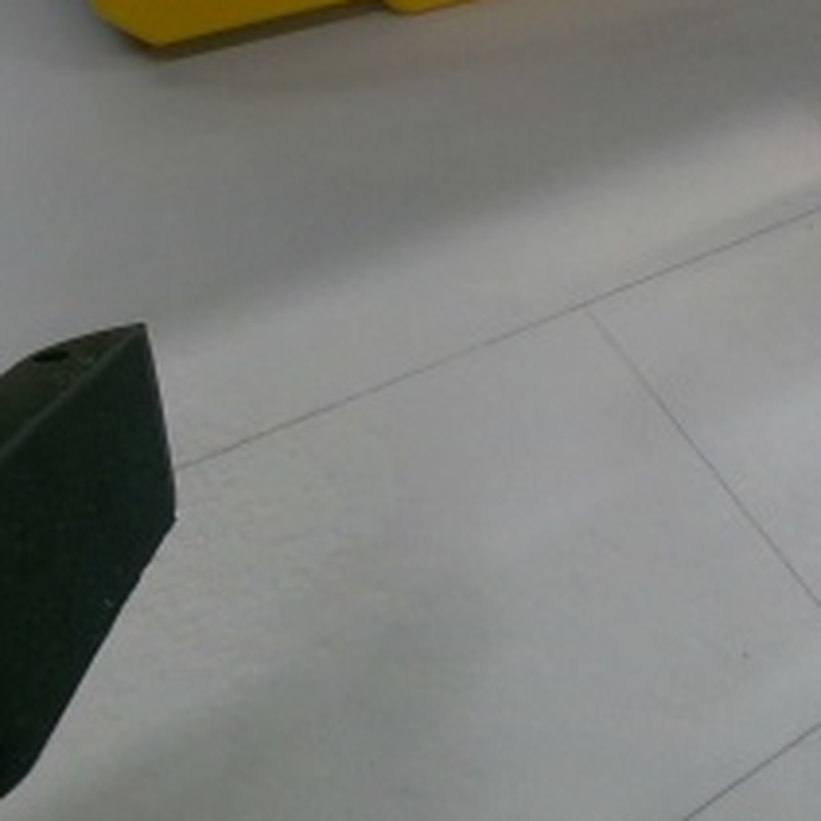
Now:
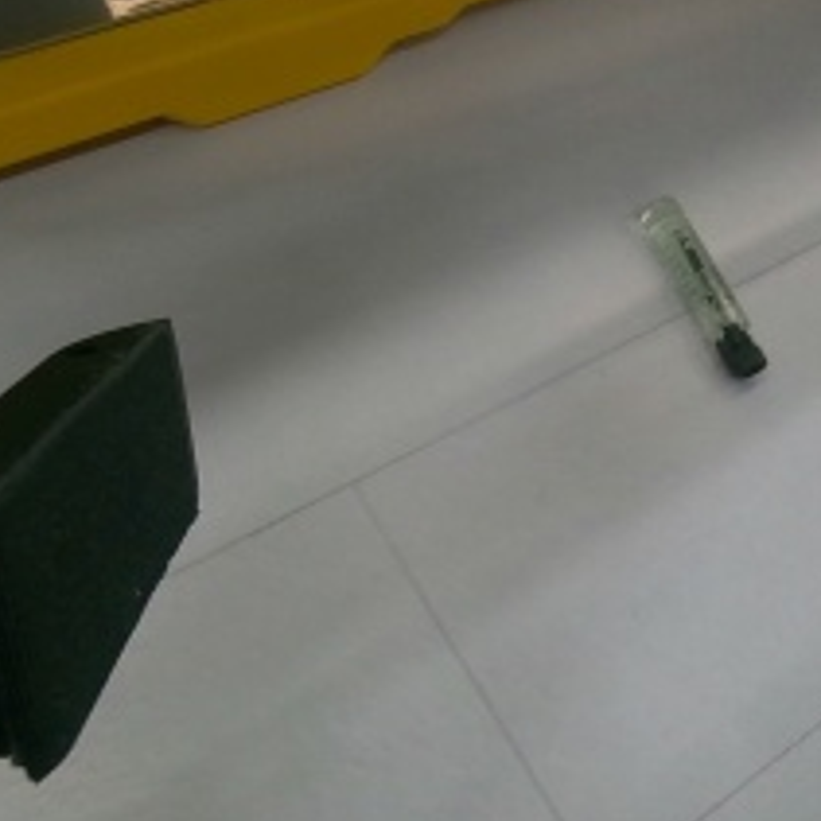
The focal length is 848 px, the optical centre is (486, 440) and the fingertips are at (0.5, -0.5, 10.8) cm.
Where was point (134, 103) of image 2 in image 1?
out of view
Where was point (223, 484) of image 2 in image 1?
[453, 301]
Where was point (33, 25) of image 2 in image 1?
out of view
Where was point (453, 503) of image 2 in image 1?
[681, 327]
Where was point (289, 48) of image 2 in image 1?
out of view
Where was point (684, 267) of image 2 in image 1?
out of view
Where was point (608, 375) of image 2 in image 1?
[818, 229]
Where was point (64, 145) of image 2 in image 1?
[292, 11]
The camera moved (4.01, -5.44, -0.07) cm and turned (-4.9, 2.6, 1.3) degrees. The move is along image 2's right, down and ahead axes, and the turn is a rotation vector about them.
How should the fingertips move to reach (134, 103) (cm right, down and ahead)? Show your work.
In image 1: out of view, so can't triangulate
Depth ≈ 20.0 cm
Right of the camera = (x - centre x) * depth / focal length = (134 - 486) * 20.0 / 848 = -8.3 cm
Down from the camera = (y - centre y) * depth / focal length = (103 - 440) * 20.0 / 848 = -7.9 cm
From the fingertips = (right, down, depth) - fingertips = (-8.3, -7.9, 20.0) - (0.5, -0.5, 10.8) = (-8.8, -7.4, 9.2) cm
Between the fingers? no
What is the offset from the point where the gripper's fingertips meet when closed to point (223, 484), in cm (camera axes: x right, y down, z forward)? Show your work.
In image 1: (453, 301)
Lens distortion: small
Without the rotation = (453, 301) rotated by (4.9, -2.6, -1.3) degrees = (409, 226)
Parallax in y = 226 - 484 = -258 px
Pixels from centre = 226 - 440 = -214 px
Depth = (focal length * move down - pixels from centre * move ahead) / parallax = (848 * (-5.44) - (-214) * (-0.07)) / (-258) = (-4613.12 - 14.98) / (-258) = -4628.1 / (-258) = 17.9 cm
Right of the camera = (x - centre x) * depth / focal length = (223 - 486) * 17.9 / 848 = -5.6 cm
Down from the camera = (y - centre y) * depth / focal length = (484 - 440) * 17.9 / 848 = 0.9 cm
From the fingertips = (right, down, depth) - fingertips = (-5.6, 0.9, 17.9) - (0.5, -0.5, 10.8) = (-6.1, 1.4, 7.1) cm
Between the fingers? no
